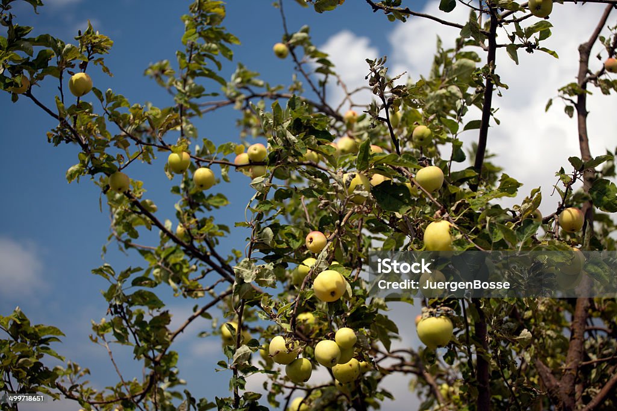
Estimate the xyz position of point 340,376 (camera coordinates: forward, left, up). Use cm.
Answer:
(259, -16, -87)

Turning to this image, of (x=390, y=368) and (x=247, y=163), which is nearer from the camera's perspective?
(x=247, y=163)

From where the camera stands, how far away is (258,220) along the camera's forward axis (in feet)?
8.65

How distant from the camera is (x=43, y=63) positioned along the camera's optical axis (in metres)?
2.99

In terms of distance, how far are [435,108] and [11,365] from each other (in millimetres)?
3005

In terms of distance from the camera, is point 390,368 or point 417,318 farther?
point 390,368

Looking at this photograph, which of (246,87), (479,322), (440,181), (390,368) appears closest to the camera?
(440,181)

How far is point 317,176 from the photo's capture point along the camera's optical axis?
2.72 meters

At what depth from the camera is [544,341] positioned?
163 inches

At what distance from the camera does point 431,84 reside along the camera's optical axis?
358 cm

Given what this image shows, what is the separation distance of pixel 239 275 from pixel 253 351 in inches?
15.0

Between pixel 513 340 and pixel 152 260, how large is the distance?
106 inches

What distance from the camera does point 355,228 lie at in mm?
2969

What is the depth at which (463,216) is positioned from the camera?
2646 millimetres

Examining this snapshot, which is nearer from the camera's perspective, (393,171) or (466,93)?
(393,171)

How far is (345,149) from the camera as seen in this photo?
423 cm

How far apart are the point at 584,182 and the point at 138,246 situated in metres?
3.29

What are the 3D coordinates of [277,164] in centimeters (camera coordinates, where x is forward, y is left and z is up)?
(271, 17, 22)

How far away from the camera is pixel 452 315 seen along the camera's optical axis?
8.11 ft

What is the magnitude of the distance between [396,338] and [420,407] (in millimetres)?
1032

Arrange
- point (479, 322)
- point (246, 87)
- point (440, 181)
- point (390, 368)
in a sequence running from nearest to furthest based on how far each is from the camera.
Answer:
point (440, 181)
point (479, 322)
point (390, 368)
point (246, 87)

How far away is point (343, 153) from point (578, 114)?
1.93 meters

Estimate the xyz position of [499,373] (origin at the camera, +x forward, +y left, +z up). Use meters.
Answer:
(3.48, -1.31, -1.15)
